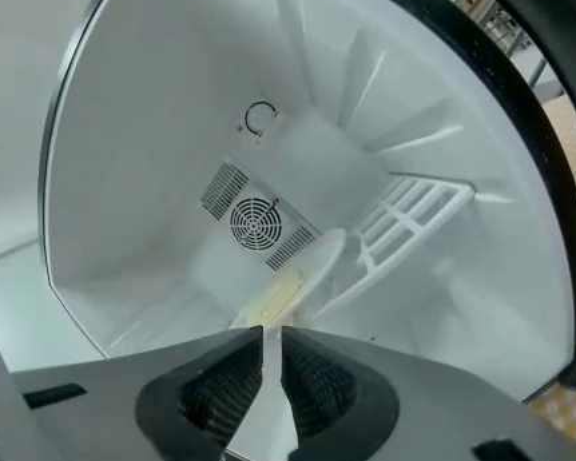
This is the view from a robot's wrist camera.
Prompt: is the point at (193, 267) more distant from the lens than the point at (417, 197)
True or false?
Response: True.

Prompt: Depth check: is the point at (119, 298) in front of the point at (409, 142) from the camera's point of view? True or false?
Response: False.

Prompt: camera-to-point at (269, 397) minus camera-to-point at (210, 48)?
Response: About 13.4 cm.

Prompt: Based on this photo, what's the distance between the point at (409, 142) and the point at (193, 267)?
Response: About 36.9 cm.

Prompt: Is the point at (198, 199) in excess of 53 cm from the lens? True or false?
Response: False.

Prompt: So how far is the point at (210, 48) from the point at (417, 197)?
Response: About 21.8 cm.

